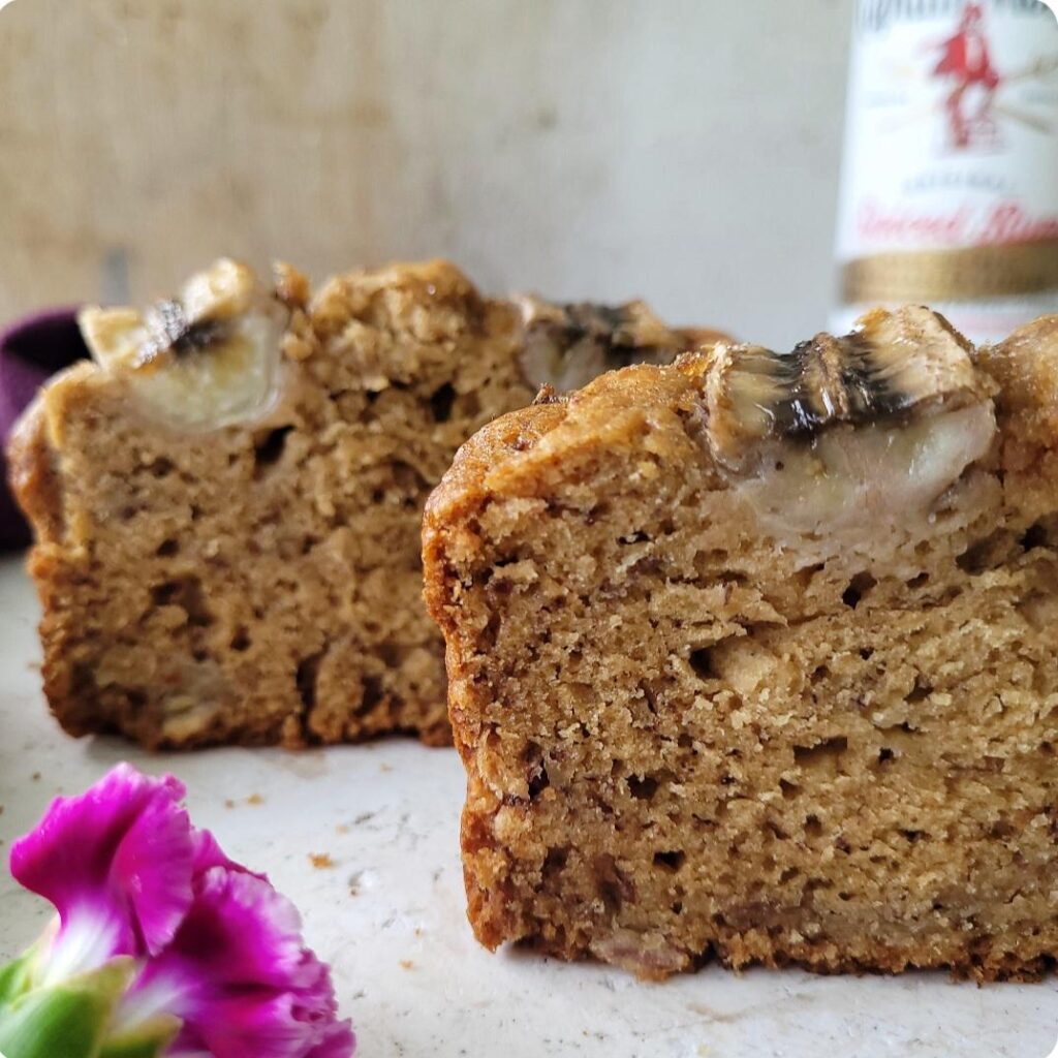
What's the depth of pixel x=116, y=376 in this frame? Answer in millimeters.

246 mm

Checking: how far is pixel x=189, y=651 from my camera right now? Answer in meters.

0.265 m

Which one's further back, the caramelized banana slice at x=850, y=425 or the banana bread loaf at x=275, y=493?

the banana bread loaf

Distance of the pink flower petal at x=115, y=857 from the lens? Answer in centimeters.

17.8 cm

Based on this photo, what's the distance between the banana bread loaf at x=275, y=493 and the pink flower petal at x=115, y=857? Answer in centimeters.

8.7 cm

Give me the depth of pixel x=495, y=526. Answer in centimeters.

18.8 cm

